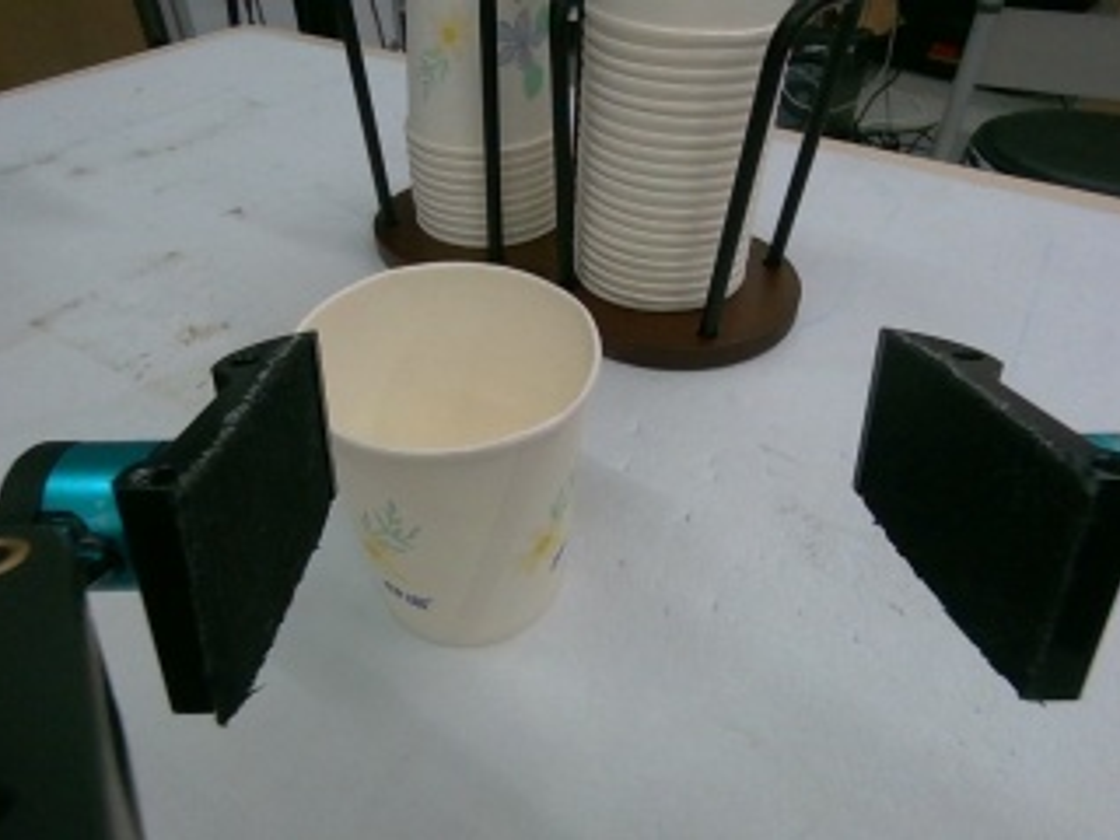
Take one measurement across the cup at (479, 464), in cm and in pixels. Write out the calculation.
Actual span ≈ 9.7 cm
Edge pixels: (435, 264), (516, 630)
Apparent span = √((516 − 435)² + (630 − 264)²) = 375 px
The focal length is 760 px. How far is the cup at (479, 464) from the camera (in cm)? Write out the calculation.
Distance from the camera = focal length × actual span / apparent span = 760 × 9.7 / 375 = 19.7 cm
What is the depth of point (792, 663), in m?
0.197
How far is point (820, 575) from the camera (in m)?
0.218
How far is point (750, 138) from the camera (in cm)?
23.8
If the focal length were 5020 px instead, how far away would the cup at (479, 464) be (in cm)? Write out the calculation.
Distance from the camera = focal length × actual span / apparent span = 5020 × 9.7 / 375 = 129.9 cm
